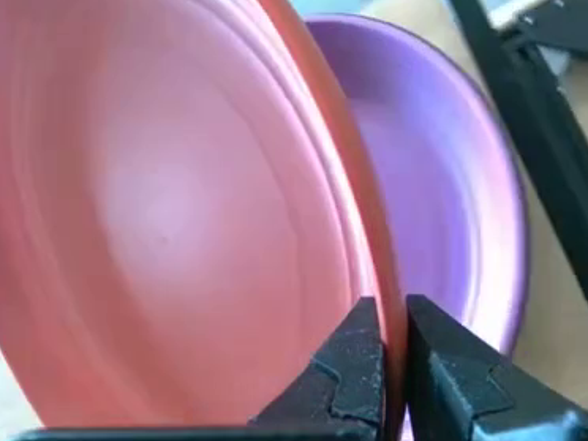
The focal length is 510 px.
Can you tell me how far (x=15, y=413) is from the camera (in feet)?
1.105

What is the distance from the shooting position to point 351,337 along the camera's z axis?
0.268 ft

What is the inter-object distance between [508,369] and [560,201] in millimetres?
123

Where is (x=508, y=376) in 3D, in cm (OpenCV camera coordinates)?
(2.9, 2.1, 6.6)

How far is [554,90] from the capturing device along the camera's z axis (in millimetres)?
315

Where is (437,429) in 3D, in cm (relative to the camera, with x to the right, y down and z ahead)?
(2.1, 3.1, 7.3)

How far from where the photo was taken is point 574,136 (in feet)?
1.005

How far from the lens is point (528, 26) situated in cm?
32.4

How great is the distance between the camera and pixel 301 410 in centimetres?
6.1

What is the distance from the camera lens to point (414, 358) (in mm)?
84

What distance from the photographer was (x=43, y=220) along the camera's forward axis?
207 millimetres

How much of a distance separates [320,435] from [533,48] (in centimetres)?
35.1

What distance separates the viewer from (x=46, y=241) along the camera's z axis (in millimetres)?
207

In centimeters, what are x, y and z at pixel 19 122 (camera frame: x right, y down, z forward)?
(-10.2, -3.6, 20.2)

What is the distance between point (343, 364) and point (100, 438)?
4.2cm
